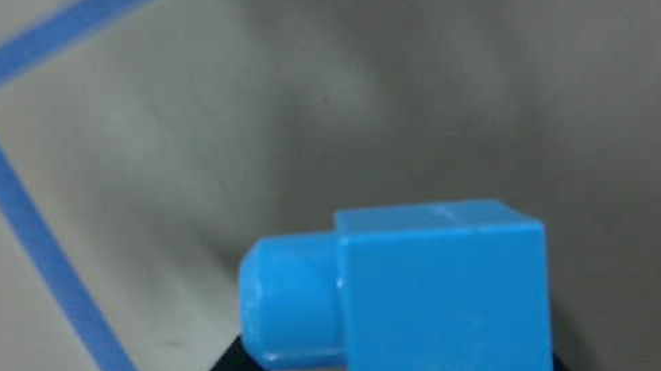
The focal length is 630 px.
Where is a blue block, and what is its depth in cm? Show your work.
Pixel: (422, 298)
Opposite edges: (244, 331), (548, 325)
Size in pixels = √((548 - 244)² + (331 - 325)²) = 304 px
Real size ≈ 5.6 cm
Depth = focal length · real size / size in pixels = 630 · 5.6 / 304 = 11.6 cm
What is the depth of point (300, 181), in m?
0.188
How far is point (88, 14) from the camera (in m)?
0.184
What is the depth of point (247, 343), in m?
0.119
